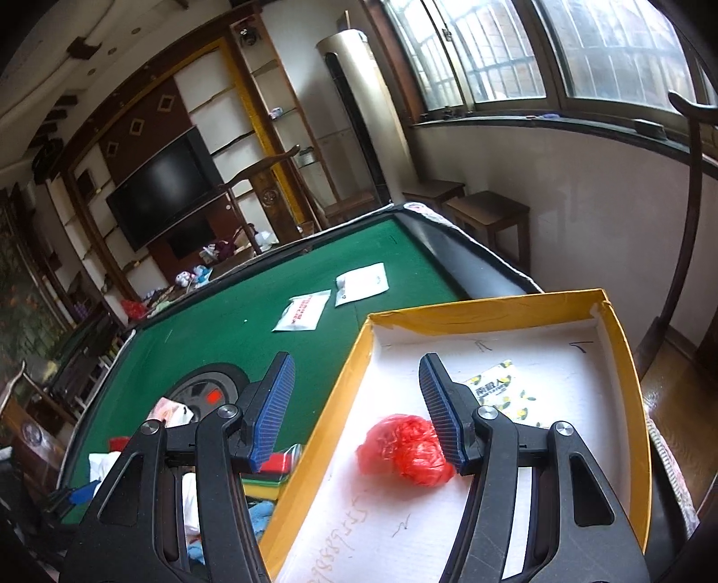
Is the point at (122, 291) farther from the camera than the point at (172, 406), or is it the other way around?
the point at (122, 291)
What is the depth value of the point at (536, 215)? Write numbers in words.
ninety-eight centimetres
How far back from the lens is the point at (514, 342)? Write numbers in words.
twenty-one centimetres
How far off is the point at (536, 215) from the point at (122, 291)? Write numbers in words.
three hundred seventy-two centimetres
